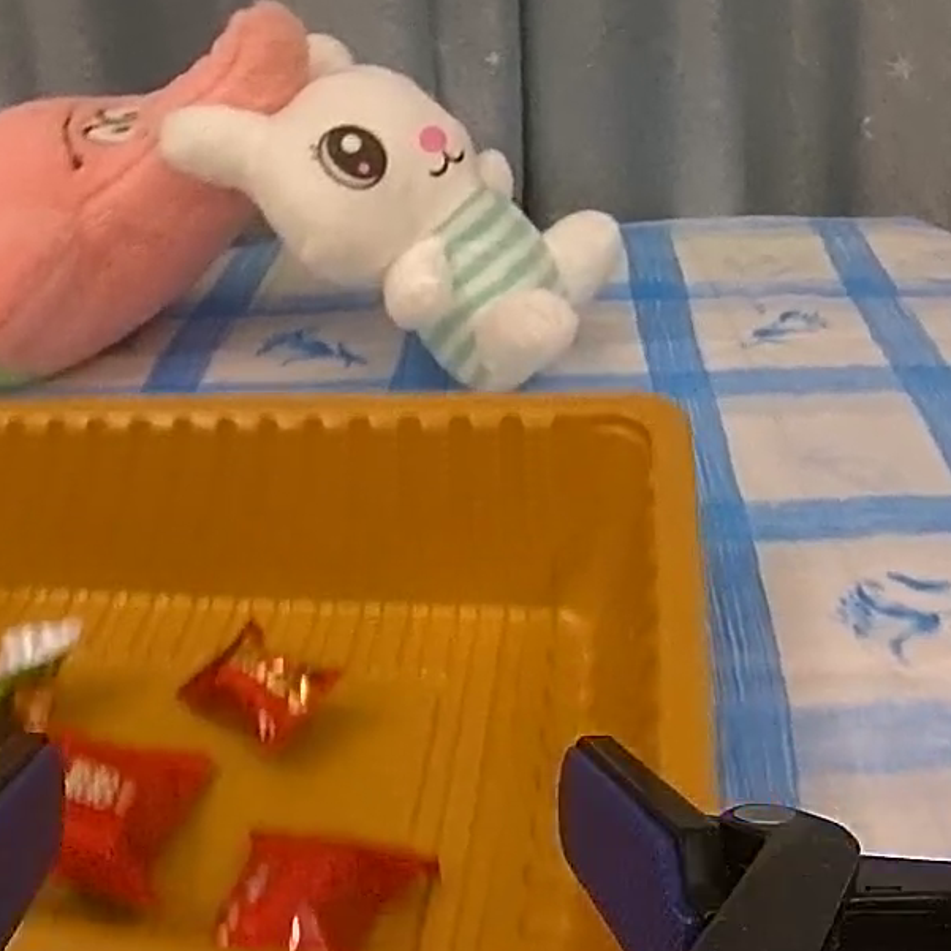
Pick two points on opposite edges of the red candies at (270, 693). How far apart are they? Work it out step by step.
Actual span ≈ 3.4 cm
Edge pixels: (212, 658), (309, 717)
Span in pixels = √((309 − 212)² + (717 − 658)²) = 114 px
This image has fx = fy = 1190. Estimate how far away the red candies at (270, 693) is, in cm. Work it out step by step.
Depth = focal length × actual span / span in pixels = 1190 × 3.4 / 114 = 35.5 cm
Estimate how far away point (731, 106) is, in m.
0.646
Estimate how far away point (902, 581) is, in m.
0.362
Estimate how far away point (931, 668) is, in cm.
32.4
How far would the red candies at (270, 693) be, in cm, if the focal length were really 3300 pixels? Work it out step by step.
Depth = focal length × actual span / span in pixels = 3300 × 3.4 / 114 = 98.4 cm
